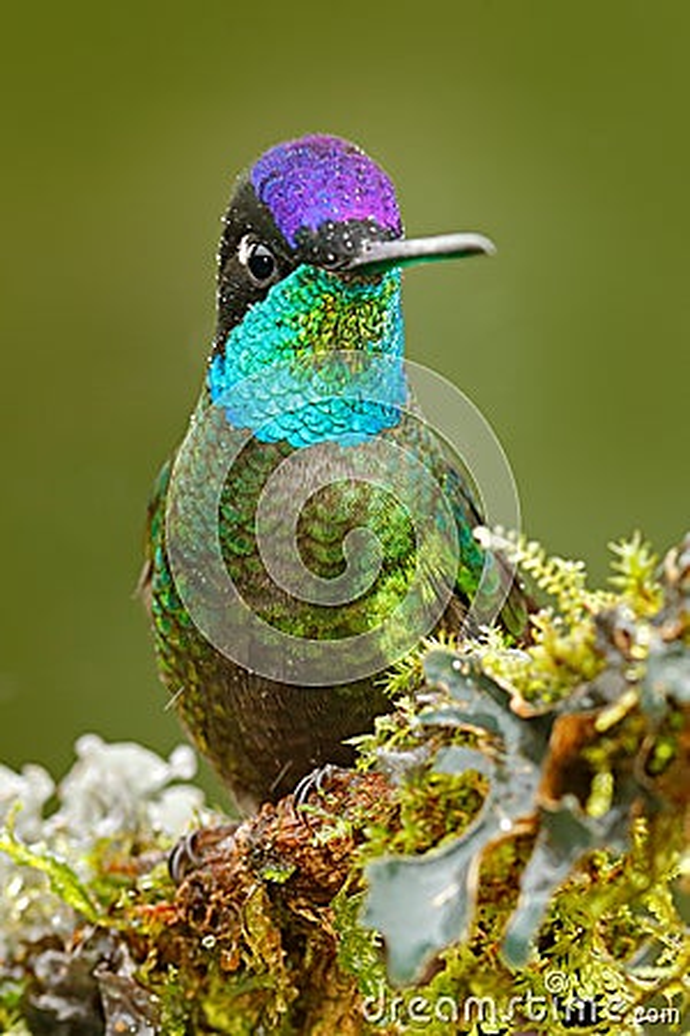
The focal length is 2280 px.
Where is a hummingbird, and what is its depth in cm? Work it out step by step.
Position in the image: (311, 484)
Edges: (279, 797), (334, 139)
Apparent size = √((334 − 279)² + (797 − 139)²) = 660 px
Physical size ≈ 7.6 cm
Depth = focal length × physical size ÷ apparent size = 2280 × 7.6 ÷ 660 = 26.3 cm
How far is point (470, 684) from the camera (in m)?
0.194
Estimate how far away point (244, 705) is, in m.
0.268
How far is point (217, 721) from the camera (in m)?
0.277
